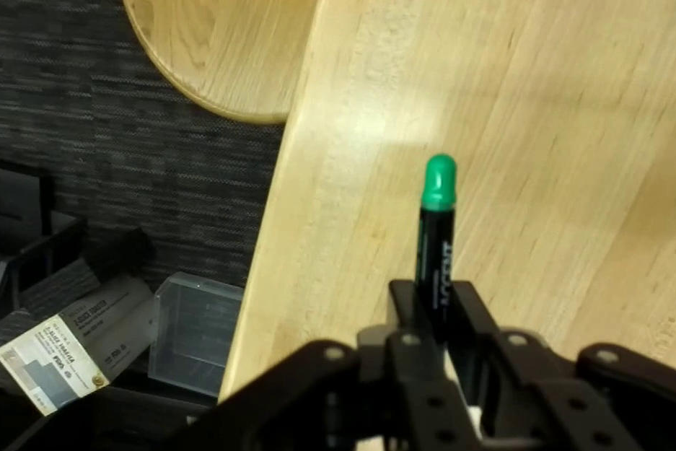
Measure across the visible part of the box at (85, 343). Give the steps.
True size ≈ 20.0 cm
Endpoints: (64, 309), (109, 382)
Apparent size = √((109 - 64)² + (382 - 309)²) = 86 px
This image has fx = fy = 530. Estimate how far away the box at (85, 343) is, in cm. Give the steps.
Distance = focal length × true size / apparent size = 530 × 20.0 / 86 = 123.3 cm
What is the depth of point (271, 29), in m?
0.592
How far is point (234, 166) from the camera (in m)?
1.371
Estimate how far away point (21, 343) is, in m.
1.252
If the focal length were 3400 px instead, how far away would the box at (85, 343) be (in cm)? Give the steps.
Distance = focal length × true size / apparent size = 3400 × 20.0 / 86 = 790.7 cm
